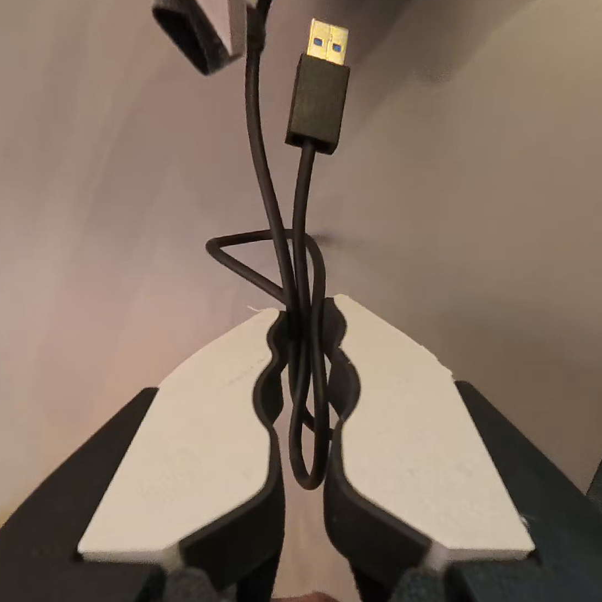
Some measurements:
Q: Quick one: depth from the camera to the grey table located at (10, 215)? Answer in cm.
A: 26.9
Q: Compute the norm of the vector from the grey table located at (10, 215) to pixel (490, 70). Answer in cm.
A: 26.3
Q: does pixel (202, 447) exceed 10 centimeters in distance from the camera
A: No
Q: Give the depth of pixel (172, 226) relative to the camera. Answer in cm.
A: 22.5
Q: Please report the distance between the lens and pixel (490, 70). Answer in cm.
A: 17.2
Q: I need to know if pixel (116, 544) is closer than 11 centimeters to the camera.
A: Yes
